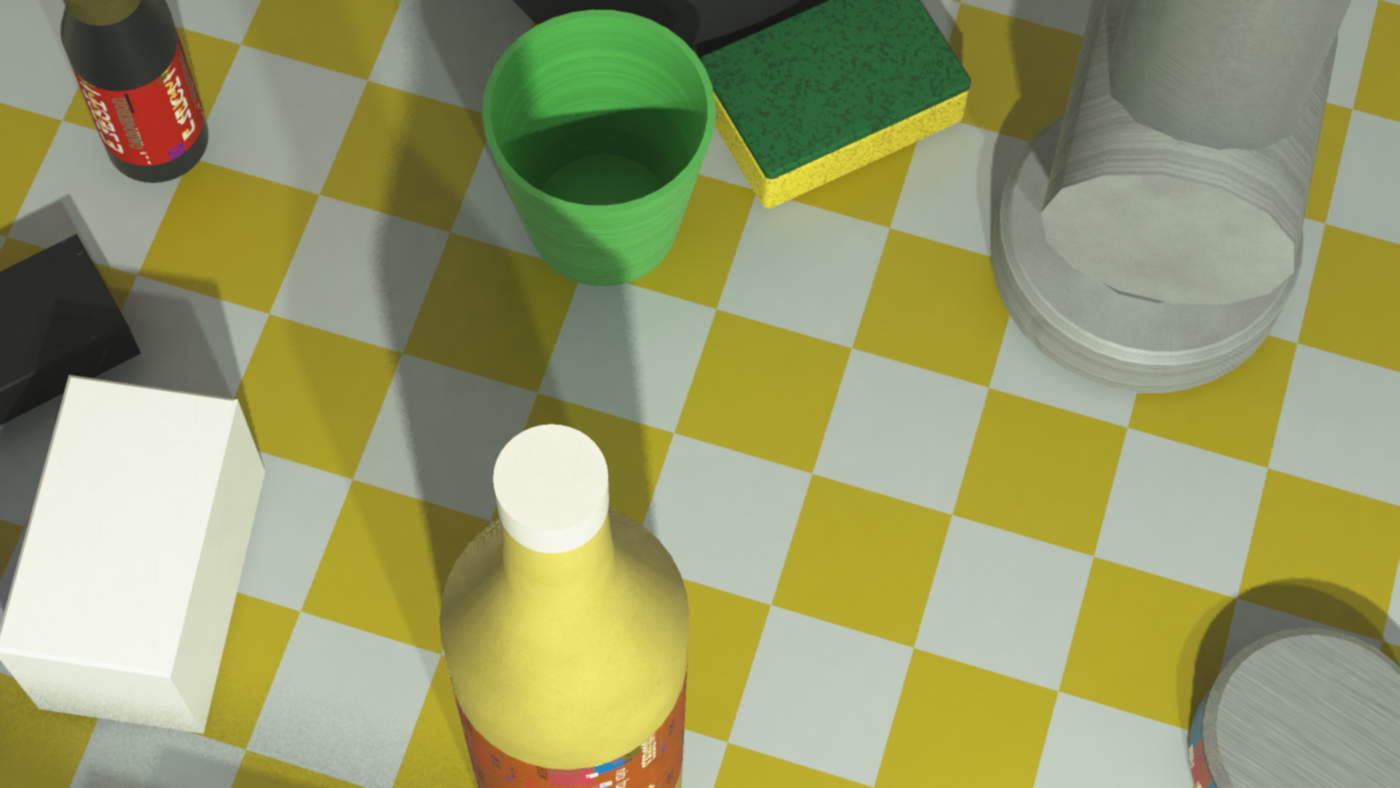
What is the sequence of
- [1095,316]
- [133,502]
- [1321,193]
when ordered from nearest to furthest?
[133,502], [1095,316], [1321,193]

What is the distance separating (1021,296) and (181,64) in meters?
0.34

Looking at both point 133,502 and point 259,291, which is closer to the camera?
point 133,502

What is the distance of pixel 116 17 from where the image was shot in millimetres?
925

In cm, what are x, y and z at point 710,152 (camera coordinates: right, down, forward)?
(0.4, -10.0, 103.6)

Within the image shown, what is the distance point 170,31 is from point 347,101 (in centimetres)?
10.6

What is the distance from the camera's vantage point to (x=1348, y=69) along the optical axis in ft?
3.47

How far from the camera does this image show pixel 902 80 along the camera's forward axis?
101.5 cm

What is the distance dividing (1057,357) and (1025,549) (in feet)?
0.26

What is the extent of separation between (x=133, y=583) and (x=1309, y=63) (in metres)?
0.44

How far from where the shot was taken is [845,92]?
1012mm

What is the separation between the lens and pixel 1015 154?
1039 mm

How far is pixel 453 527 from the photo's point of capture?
96.8 centimetres

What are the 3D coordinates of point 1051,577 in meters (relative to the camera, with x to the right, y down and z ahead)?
(0.136, 0.071, 0.964)

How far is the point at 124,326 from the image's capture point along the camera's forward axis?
38.19 inches

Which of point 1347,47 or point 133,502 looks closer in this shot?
point 133,502

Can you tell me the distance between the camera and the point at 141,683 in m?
0.88
